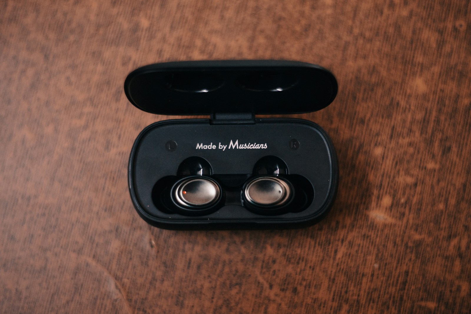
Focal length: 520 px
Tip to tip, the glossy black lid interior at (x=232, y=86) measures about 3.1 inches.
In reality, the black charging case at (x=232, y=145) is 2.9 inches wide.
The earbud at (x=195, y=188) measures 0.7 inches across.
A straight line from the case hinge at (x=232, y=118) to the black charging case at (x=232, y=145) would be 0.4 inches long.
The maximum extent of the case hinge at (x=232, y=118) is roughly 0.7 inches.
